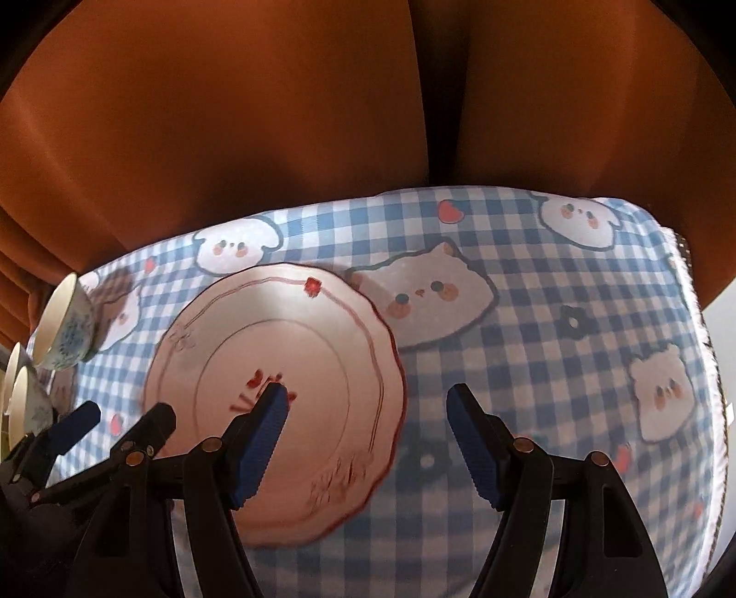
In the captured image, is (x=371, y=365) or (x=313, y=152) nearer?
(x=371, y=365)

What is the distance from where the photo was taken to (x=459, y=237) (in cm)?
21.2

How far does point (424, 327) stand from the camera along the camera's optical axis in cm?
18.2

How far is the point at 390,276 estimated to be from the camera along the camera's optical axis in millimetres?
204

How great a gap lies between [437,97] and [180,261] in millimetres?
295

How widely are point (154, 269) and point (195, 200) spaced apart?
0.10m

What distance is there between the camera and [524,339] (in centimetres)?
16.6

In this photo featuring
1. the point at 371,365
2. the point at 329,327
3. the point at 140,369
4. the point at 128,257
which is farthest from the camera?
the point at 128,257

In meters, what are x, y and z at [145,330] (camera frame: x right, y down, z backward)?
(-0.218, 0.015, -0.218)

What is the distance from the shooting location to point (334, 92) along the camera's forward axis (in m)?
0.15

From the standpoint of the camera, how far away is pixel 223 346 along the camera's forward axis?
0.598ft

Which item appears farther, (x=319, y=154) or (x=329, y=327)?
(x=319, y=154)

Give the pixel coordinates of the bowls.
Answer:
[64, 331]

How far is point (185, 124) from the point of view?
156 millimetres

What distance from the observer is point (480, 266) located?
19.8 centimetres

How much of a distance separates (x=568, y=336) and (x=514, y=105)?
0.18 metres

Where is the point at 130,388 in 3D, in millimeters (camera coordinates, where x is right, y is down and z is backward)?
(-218, 68, -188)

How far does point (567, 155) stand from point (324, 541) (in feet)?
1.18
